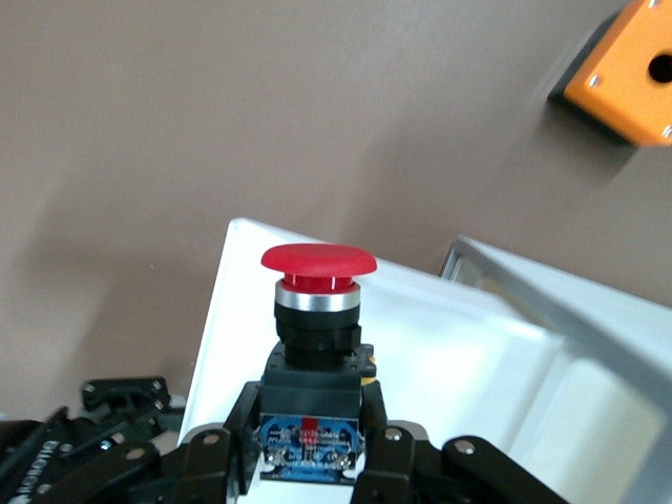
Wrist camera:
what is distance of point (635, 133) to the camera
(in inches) Around 11 inches.
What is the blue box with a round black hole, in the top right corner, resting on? The box is orange, not blue; it's on a brownish-grey surface.
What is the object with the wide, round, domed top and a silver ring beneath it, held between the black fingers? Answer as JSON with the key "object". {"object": "push button"}
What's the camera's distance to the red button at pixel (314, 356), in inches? Around 5 inches.
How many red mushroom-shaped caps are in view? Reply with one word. One
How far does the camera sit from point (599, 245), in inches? Around 14 inches.
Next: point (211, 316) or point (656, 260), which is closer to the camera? Point (211, 316).
